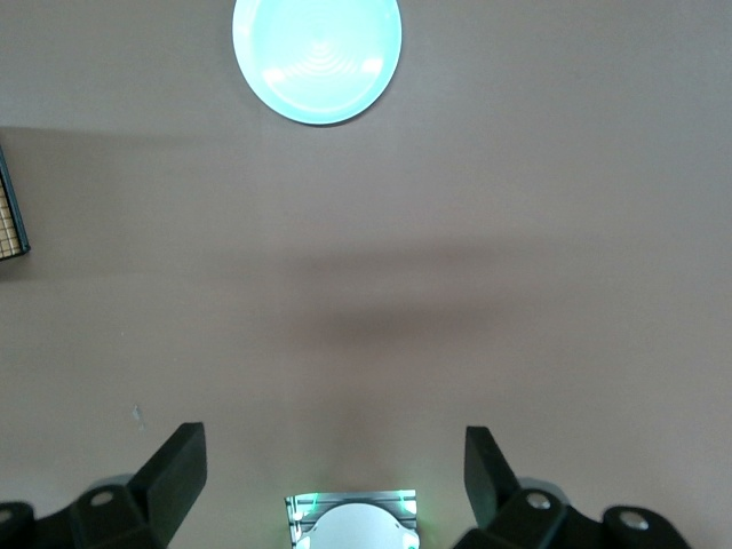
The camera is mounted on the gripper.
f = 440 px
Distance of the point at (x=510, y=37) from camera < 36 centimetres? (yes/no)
No

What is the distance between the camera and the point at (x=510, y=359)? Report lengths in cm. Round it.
60 centimetres

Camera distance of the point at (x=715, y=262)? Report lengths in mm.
564 millimetres

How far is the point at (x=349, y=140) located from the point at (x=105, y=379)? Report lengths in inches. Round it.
19 inches

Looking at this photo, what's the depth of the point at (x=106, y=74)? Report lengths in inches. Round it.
20 inches

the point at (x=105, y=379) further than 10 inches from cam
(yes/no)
Yes

